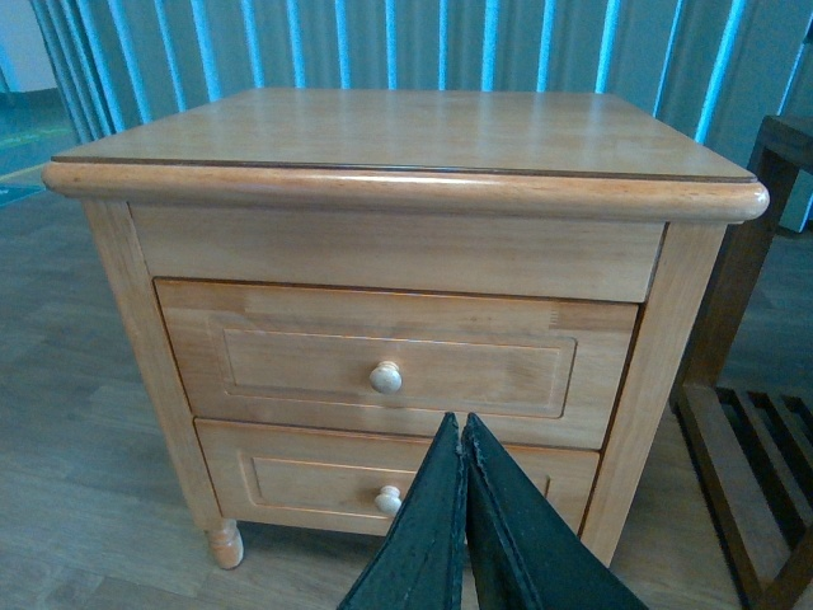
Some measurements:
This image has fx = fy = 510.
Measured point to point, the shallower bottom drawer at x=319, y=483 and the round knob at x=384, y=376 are 0.176 metres apart.
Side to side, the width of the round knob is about 0.025 metres.
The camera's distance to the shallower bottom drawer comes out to 0.503 metres.
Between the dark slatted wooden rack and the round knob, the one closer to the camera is the round knob.
